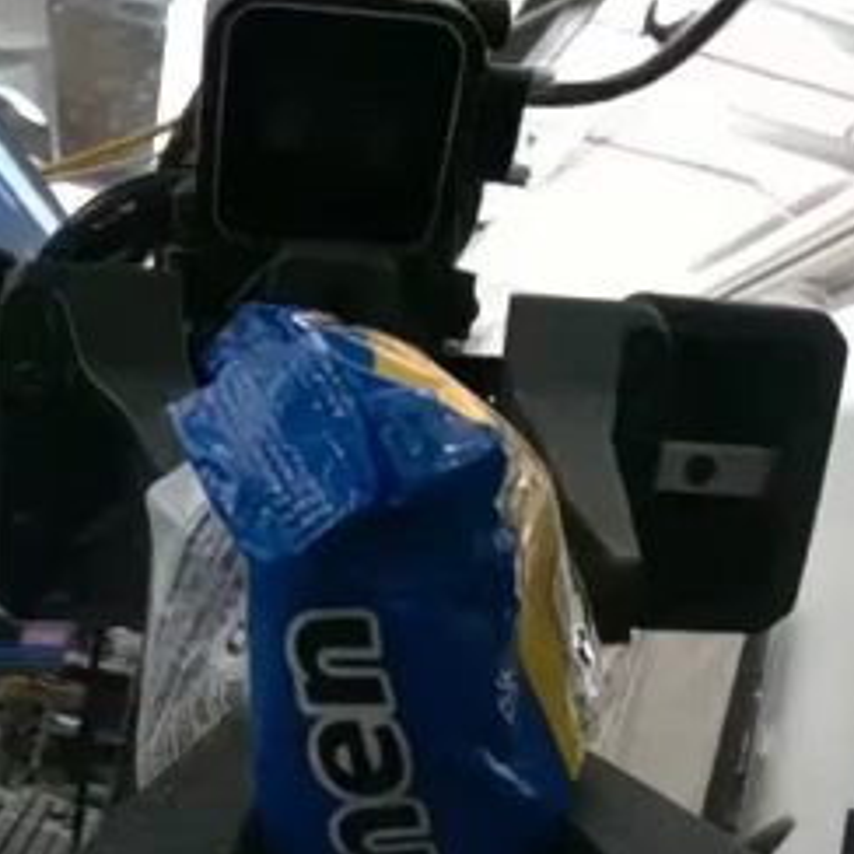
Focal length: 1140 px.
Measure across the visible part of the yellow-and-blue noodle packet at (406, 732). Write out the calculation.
Physical size ≈ 2.5 cm
Endpoints: (252, 756), (581, 706)
Size in the image = sqrt((581 - 252)^2 + (756 - 706)^2) = 333 px
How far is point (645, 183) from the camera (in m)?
3.71
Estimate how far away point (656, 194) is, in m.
3.75
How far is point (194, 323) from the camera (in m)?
0.20
